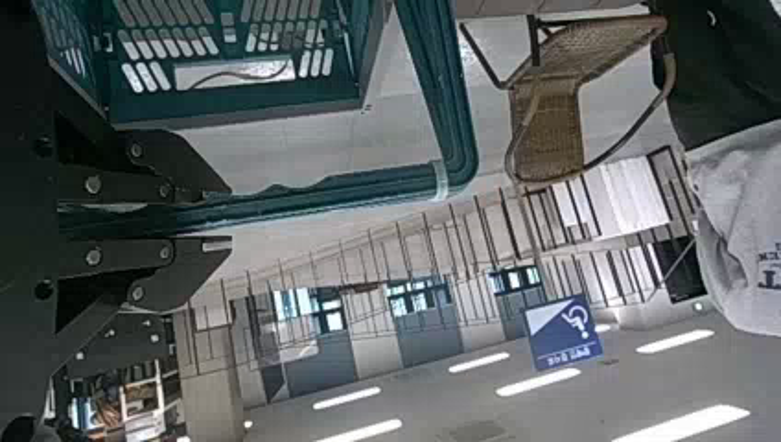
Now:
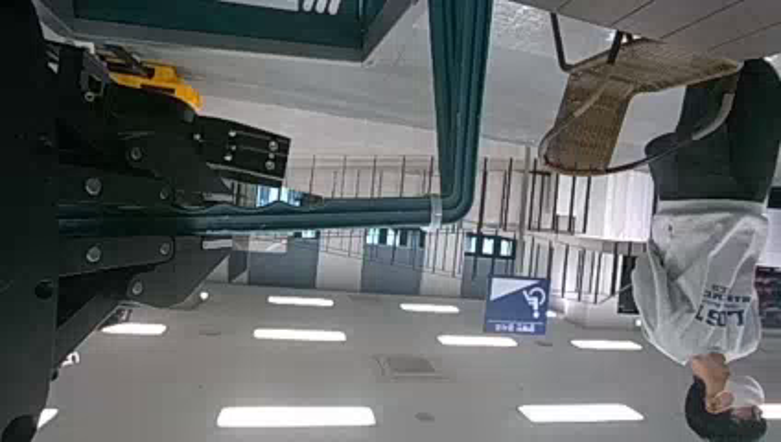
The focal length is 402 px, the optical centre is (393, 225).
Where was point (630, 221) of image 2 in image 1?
[643, 209]
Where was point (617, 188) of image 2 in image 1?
[615, 182]
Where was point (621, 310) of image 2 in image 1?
[675, 299]
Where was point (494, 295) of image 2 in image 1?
[534, 329]
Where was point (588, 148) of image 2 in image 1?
[555, 152]
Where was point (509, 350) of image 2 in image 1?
[574, 381]
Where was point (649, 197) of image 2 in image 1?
[650, 180]
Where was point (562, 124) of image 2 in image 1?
[517, 137]
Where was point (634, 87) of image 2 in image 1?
[576, 80]
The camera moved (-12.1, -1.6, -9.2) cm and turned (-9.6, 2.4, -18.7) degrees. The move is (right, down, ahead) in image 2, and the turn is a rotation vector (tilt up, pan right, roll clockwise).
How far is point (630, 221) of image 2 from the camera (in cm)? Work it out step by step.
Same point in image 1: (643, 209)
Lens distortion: small
Corrected for the turn = (643, 209) rotated by (9.6, -2.4, 18.7) degrees = (624, 220)
Shift in x = 624 - 630 = -6 px, too small to triangulate
Depth ~ 451.2 cm
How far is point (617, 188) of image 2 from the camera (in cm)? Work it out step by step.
Same point in image 1: (615, 182)
Lens distortion: small
Corrected for the turn = (615, 182) rotated by (9.6, -2.4, 18.7) degrees = (610, 187)
Shift in x = 610 - 617 = -7 px, too small to triangulate
Depth ~ 446.9 cm
